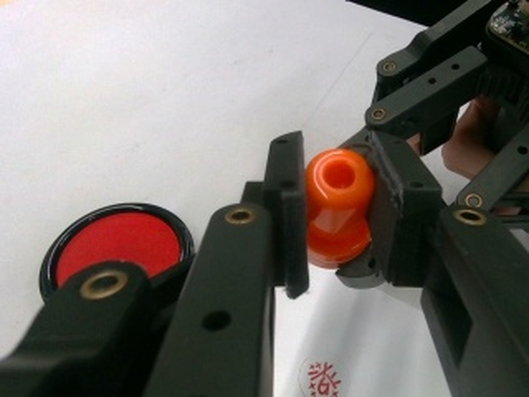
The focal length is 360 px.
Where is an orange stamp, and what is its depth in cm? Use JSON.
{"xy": [338, 205], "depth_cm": 9.7}
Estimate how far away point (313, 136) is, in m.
0.271
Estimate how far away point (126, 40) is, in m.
0.312
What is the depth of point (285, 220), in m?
0.081
